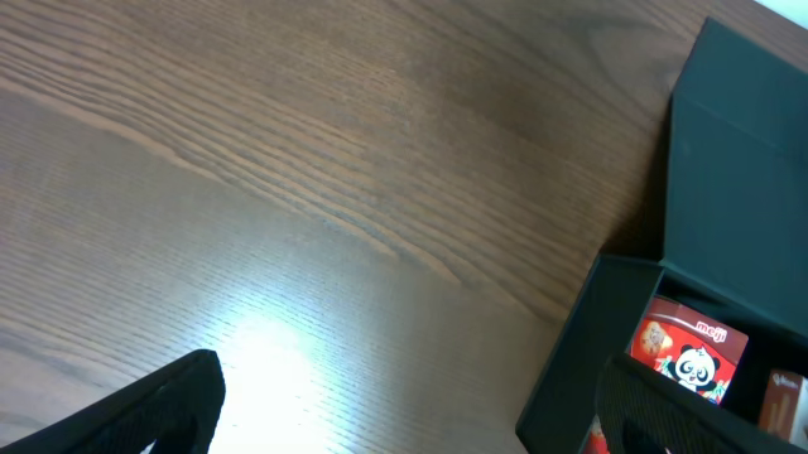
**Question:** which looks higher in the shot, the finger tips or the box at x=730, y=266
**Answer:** the box at x=730, y=266

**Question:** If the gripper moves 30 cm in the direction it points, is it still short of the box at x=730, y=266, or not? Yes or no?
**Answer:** no

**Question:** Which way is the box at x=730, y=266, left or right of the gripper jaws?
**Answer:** right

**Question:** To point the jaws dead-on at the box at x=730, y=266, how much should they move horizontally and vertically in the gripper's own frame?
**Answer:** 24.8 cm right and 9.1 cm down

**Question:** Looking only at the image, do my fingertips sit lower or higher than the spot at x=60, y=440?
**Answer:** higher

